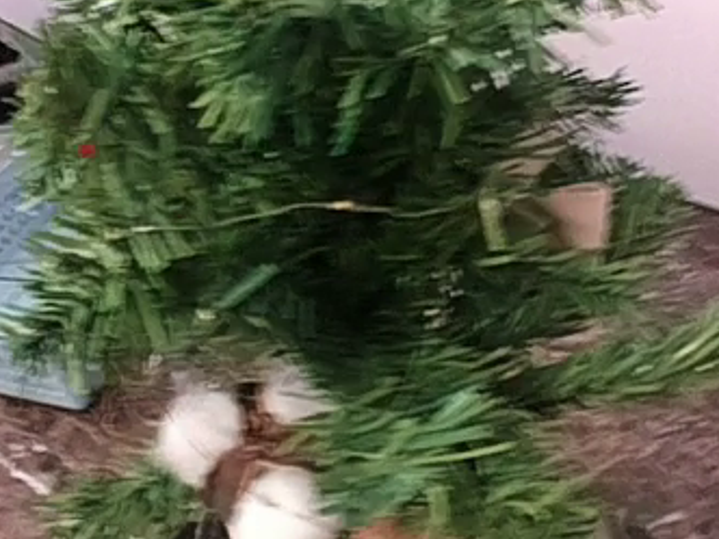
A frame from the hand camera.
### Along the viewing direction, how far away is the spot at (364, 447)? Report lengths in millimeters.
167

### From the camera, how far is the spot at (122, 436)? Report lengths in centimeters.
48.2

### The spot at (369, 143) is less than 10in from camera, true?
Yes

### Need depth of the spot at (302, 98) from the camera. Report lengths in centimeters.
15.0

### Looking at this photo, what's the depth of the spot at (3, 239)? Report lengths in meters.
0.660

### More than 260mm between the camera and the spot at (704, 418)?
Yes

